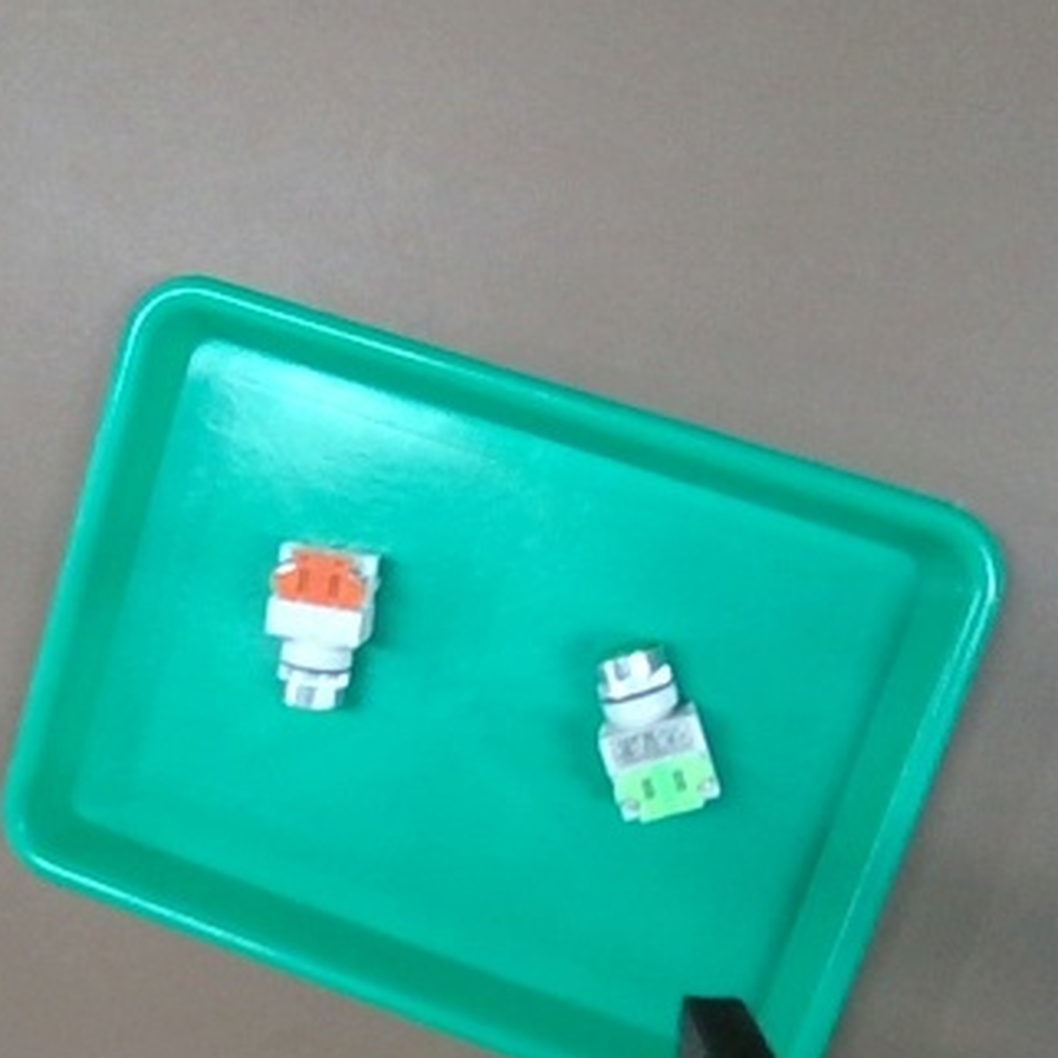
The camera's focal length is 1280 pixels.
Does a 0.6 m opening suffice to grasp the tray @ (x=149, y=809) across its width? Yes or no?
Yes.
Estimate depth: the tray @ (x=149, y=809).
Approx. 54.1 cm.
